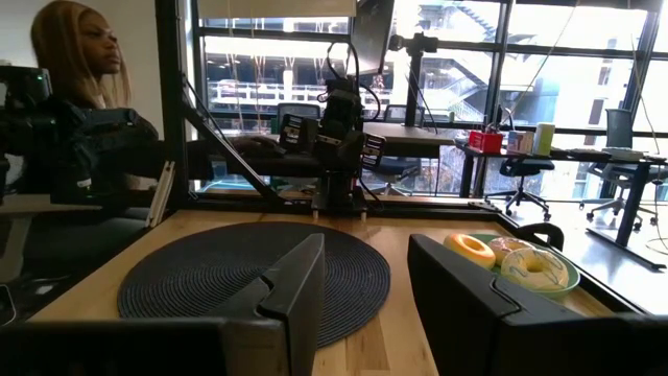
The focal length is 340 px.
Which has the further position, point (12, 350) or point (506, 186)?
point (506, 186)

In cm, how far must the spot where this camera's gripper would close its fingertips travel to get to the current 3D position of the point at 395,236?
57.5

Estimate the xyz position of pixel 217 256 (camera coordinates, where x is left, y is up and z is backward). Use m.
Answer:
(0.197, -0.107, -0.545)

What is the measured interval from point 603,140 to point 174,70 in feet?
13.244

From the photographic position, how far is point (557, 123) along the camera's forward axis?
3.395 m

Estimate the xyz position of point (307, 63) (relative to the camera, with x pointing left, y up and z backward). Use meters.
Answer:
(0.315, 1.223, -3.273)

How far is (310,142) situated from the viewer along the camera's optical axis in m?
0.586

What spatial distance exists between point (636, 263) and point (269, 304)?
337.6cm

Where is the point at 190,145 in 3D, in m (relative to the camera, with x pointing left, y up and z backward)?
(0.334, 0.098, -0.754)

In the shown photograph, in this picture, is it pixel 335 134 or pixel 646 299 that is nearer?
pixel 335 134

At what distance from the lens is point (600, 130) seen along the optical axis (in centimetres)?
339.0

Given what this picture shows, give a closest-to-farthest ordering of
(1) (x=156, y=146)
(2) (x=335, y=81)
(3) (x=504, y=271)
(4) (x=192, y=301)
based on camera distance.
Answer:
(4) (x=192, y=301) < (3) (x=504, y=271) < (2) (x=335, y=81) < (1) (x=156, y=146)

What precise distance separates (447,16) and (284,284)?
3666 mm

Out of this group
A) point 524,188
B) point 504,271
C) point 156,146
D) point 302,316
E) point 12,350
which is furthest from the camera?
point 524,188

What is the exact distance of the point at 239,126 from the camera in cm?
344.9

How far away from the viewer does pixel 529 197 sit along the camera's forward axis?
3.427m

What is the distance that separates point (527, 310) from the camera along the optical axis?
0.060 meters

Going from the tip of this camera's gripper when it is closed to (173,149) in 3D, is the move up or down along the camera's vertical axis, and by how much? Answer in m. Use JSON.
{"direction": "up", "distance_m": 0.104}

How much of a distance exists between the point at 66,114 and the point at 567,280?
99.9 cm

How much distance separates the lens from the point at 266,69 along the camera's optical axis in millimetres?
3296

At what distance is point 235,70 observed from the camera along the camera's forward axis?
3.306 meters

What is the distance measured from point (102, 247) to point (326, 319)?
1.619 ft

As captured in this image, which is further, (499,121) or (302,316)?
(499,121)

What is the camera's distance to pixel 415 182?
3432 millimetres

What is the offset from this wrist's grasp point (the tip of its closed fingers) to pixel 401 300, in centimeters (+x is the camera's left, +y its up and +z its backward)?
(-7.2, -13.0, -34.7)

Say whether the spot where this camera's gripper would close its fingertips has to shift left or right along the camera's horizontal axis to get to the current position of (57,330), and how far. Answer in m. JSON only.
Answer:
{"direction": "left", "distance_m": 0.040}

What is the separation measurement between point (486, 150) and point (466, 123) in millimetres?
1200
